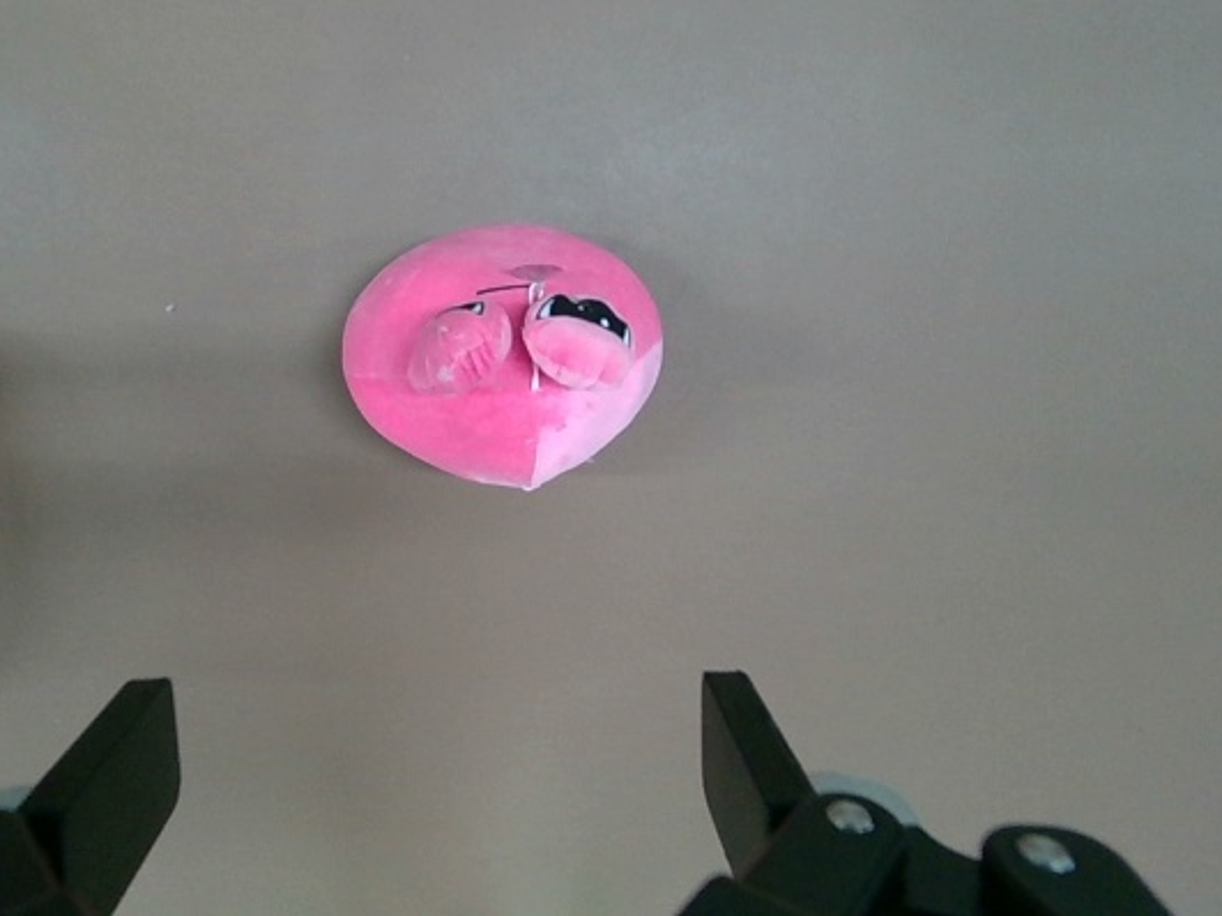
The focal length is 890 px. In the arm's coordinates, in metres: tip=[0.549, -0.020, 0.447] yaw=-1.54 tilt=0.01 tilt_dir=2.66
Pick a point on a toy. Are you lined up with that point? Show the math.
Toy: at (502, 350)
Spot straight below the gripper: (476, 406)
Offset right in the image ≈ 0.014 m
Offset up in the image ≈ 0.033 m
Image right, in the arm's axes = (cos(yaw), sin(yaw)) = (cos(-1.54), sin(-1.54)) = (0.031, -1.000)
Image up, in the arm's axes = (-sin(yaw), cos(yaw)) = (1.000, 0.031)
Move = offset right × image right + offset up × image up = 0.014 × (0.031, -1.000) + 0.033 × (1.000, 0.031) = (0.033, -0.013) m
Target = tip + move = (0.549, -0.020) + (0.033, -0.013) = (0.582, -0.033) m
Distance to move = √(0.033² + (-0.013)²) = 0.035 m
Lined up (within 0.02 m)? 0.035 ≥ 0.02, so no
